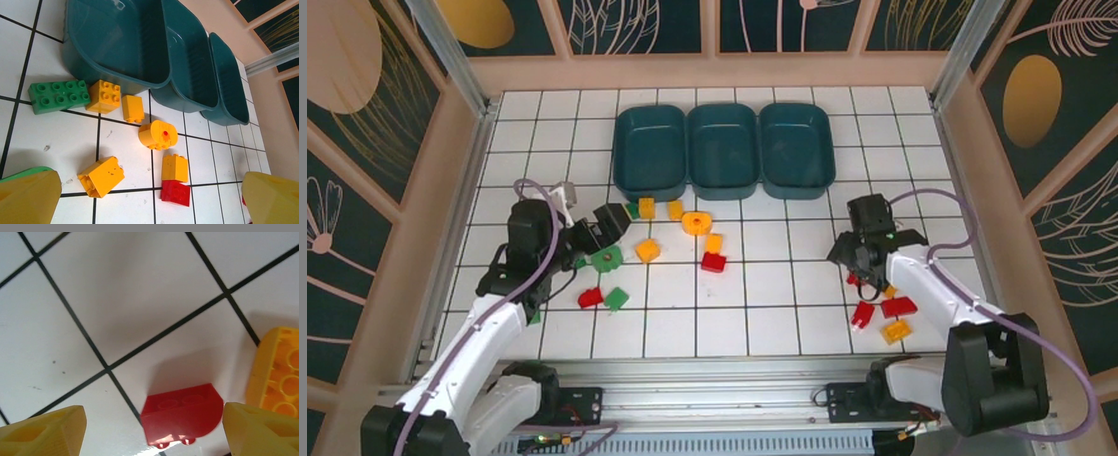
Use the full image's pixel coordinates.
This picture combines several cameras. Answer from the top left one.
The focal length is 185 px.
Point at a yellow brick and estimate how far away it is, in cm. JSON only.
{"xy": [101, 176], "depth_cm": 21.0}
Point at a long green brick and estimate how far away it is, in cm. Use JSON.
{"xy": [58, 95], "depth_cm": 21.1}
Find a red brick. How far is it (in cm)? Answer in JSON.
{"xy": [176, 192], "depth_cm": 29.3}
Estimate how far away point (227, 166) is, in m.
0.473
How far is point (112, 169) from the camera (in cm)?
22.2
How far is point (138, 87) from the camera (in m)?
0.269
